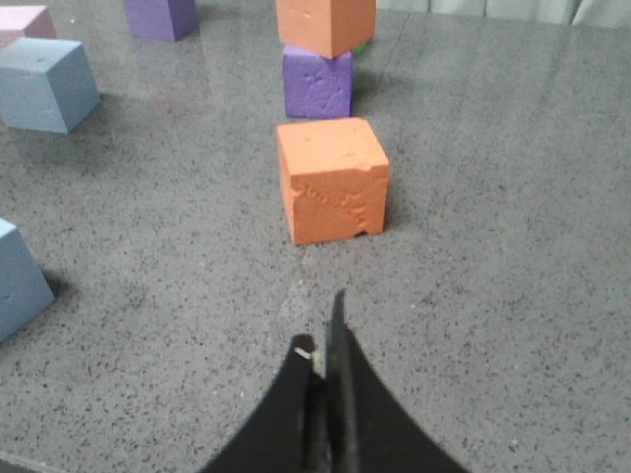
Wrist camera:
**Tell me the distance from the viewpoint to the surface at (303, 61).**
450 mm

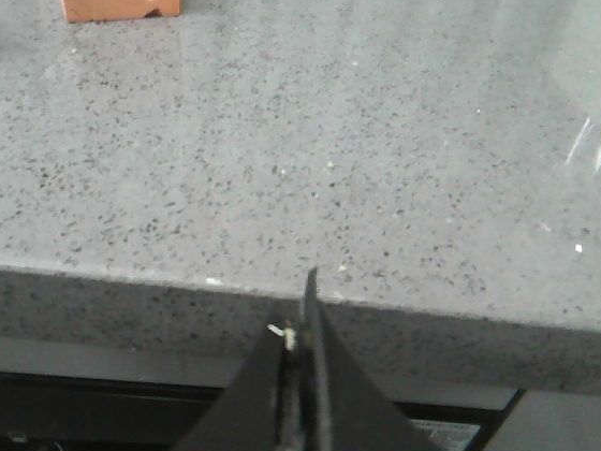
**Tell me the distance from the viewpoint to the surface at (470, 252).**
187 mm

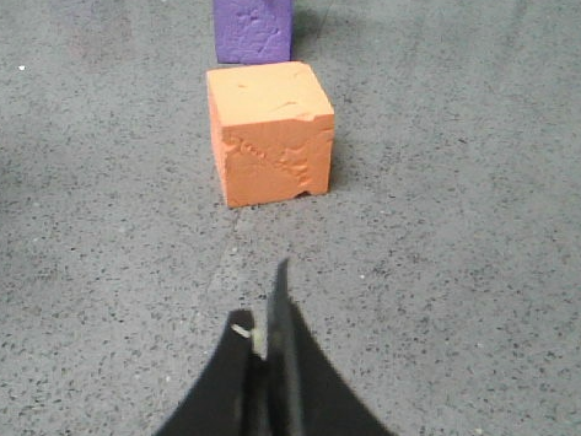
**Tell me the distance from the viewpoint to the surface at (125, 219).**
349 mm

